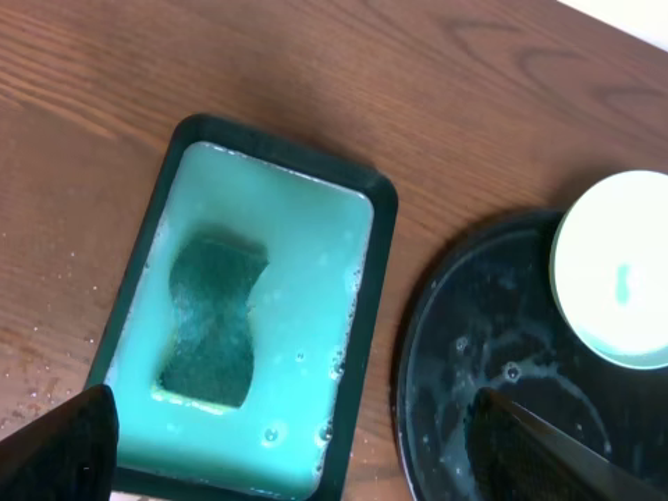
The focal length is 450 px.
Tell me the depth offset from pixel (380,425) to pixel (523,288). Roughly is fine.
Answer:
7 cm
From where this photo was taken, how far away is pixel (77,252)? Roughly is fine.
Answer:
33 cm
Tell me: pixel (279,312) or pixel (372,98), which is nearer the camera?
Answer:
pixel (279,312)
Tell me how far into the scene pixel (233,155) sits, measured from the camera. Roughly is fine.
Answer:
37 cm
